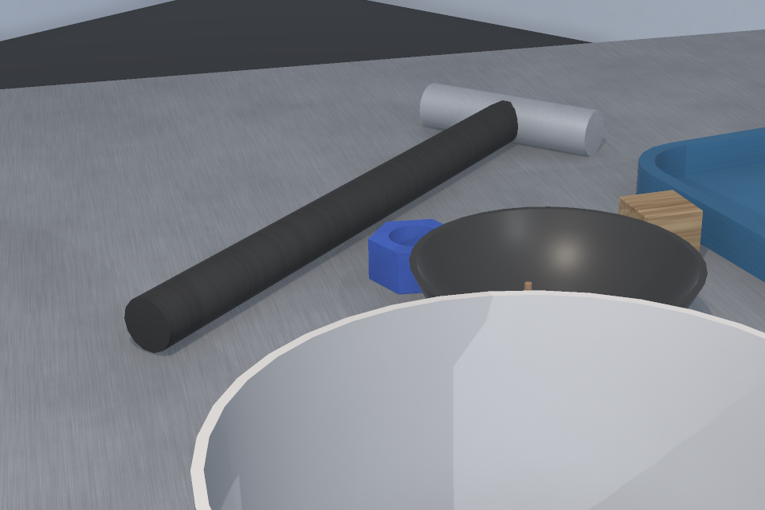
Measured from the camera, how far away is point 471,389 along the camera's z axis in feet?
1.312

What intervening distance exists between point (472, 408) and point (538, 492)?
36 mm

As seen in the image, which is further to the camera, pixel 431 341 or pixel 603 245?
pixel 603 245

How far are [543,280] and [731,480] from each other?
0.750 ft

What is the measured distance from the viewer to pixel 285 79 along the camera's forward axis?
93.6 centimetres

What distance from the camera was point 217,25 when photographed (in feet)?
12.115

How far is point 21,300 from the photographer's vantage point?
0.612 m

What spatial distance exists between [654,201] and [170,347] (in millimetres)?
238

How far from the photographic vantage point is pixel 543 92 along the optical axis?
2.952ft

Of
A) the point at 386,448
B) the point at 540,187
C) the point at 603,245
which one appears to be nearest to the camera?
the point at 386,448

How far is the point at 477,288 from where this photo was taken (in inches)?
23.37

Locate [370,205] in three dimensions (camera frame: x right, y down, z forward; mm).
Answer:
(-6, -24, 668)

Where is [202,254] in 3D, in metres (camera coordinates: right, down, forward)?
(-0.088, 0.000, 0.658)

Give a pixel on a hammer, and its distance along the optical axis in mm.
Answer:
(358,205), 660 mm

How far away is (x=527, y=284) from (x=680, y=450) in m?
0.076

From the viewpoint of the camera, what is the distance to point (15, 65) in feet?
10.943

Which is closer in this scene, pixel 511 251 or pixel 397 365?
pixel 397 365

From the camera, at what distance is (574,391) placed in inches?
15.75
